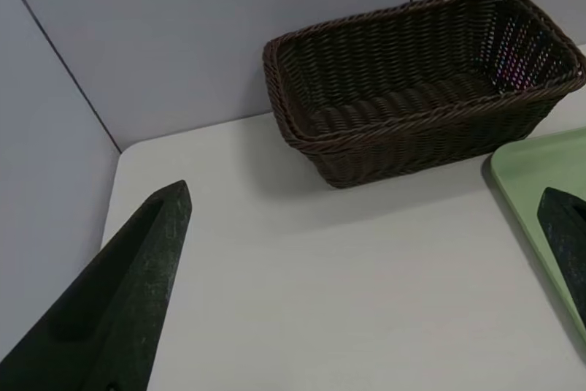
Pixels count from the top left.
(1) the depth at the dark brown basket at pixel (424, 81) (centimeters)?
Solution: The distance from the camera to the dark brown basket at pixel (424, 81) is 59.4 cm.
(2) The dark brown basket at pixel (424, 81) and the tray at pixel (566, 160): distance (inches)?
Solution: From the dark brown basket at pixel (424, 81) to the tray at pixel (566, 160) it is 7.9 in.
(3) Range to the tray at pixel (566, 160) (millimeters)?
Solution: The range from the camera to the tray at pixel (566, 160) is 488 mm.
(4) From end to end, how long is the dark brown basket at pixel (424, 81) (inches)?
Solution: At its longest, the dark brown basket at pixel (424, 81) measures roughly 11.6 in.
